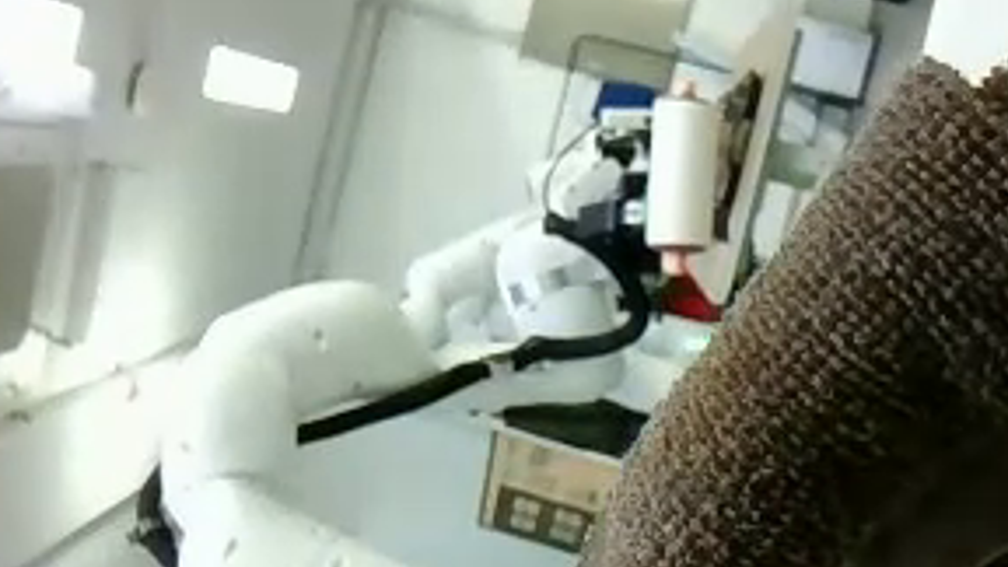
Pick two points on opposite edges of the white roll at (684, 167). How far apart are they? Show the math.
Physical size ≈ 10.5 cm
Opposite edges: (680, 251), (688, 101)
Apparent size = √((688 - 680)² + (251 - 101)²) = 150 px
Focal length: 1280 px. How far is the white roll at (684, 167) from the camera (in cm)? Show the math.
Distance from the camera = focal length × physical size / apparent size = 1280 × 10.5 / 150 = 89.6 cm
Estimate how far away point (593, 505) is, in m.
3.267
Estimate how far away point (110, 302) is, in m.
3.860
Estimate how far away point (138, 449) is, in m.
4.326
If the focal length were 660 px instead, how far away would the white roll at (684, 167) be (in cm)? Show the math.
Distance from the camera = focal length × physical size / apparent size = 660 × 10.5 / 150 = 46.2 cm
